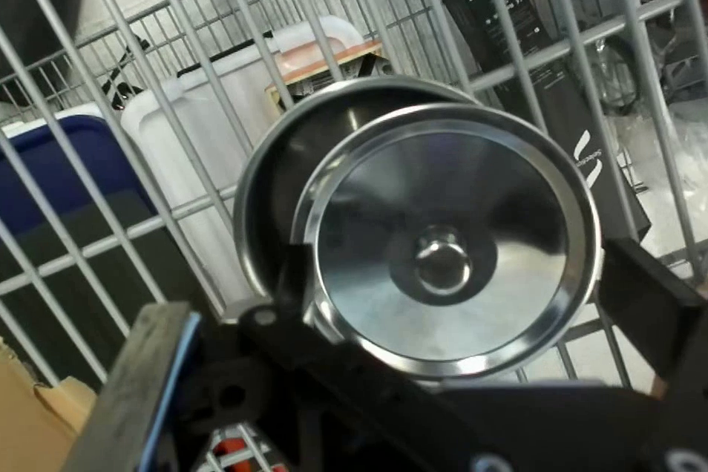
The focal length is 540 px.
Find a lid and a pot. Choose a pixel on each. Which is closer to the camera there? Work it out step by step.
Lid: at (437, 197), depth ≈ 16.1 cm
Pot: at (269, 189), depth ≈ 18.9 cm
Depths: 16.1 < 18.9
Closer to the camera: lid
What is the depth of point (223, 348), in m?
0.113
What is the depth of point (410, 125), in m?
0.155
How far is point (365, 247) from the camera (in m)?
0.165
